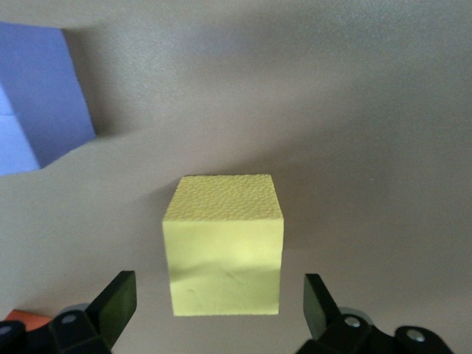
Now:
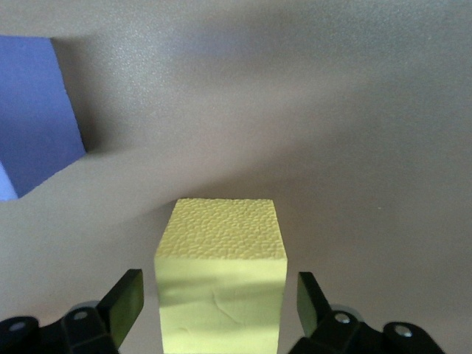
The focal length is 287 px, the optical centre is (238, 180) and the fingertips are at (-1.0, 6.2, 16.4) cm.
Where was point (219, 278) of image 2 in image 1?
[222, 238]
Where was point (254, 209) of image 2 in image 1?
[253, 182]
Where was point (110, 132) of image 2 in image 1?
[118, 114]
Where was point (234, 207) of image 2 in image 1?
[234, 181]
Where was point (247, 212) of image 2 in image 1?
[247, 184]
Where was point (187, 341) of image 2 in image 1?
[195, 303]
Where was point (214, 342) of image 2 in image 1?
[221, 303]
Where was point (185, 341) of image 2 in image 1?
[193, 302]
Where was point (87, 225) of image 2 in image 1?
[99, 204]
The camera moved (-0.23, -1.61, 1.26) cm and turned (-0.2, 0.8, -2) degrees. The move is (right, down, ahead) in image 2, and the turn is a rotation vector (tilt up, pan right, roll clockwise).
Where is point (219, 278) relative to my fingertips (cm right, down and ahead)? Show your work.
Match in image 1: (222, 238)
Lens distortion: small
Corrected for the turn = (222, 238) rotated by (0.2, -0.8, 2) degrees = (216, 236)
Disparity in y = 236 - 278 = -42 px
Pixels from centre = 236 - 180 = 56 px
Depth = (focal length · move down - pixels from centre · move ahead) / disparity = (287 · (-1.61) - 56 · 1.26) / (-42) = (-462.07 - 70.56) / (-42) = -532.63 / (-42) = 12.7 cm
Right of the camera = (x - centre x) · depth / focal length = (219 - 238) · 12.7 / 287 = -0.8 cm
Down from the camera = (y - centre y) · depth / focal length = (278 - 180) · 12.7 / 287 = 4.3 cm
From the fingertips = (right, down, depth) - fingertips = (-0.8, 4.3, 12.7) - (-1.0, 6.2, 16.4) = (0.2, -1.9, -3.7) cm
Between the fingers? no
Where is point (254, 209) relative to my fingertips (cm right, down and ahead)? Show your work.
Match in image 1: (253, 182)
Lens distortion: small
Corrected for the turn = (253, 182) rotated by (0.2, -0.8, 2) degrees = (249, 181)
Disparity in y = 181 - 209 = -28 px
Pixels from centre = 181 - 180 = 1 px
Depth = (focal length · move down - pixels from centre · move ahead) / disparity = (287 · (-1.61) - 1 · 1.26) / (-28) = (-462.07 - 1.26) / (-28) = -463.33 / (-28) = 16.5 cm
Right of the camera = (x - centre x) · depth / focal length = (254 - 238) · 16.5 / 287 = 0.9 cm
Down from the camera = (y - centre y) · depth / focal length = (209 - 180) · 16.5 / 287 = 1.7 cm
From the fingertips = (right, down, depth) - fingertips = (0.9, 1.7, 16.5) - (-1.0, 6.2, 16.4) = (1.9, -4.5, 0.1) cm
Between the fingers? no
